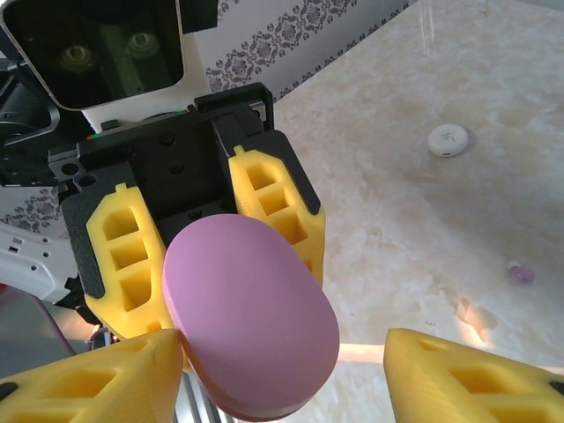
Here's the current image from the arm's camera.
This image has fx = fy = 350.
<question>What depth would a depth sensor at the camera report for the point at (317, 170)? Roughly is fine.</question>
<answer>About 54 cm.</answer>
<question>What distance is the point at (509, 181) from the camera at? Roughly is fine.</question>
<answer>About 41 cm.</answer>
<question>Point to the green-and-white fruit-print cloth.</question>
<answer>Not visible.</answer>
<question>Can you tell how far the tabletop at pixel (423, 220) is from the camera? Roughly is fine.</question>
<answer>About 43 cm.</answer>
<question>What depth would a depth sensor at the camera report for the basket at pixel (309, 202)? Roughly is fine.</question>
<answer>Not in the image.</answer>
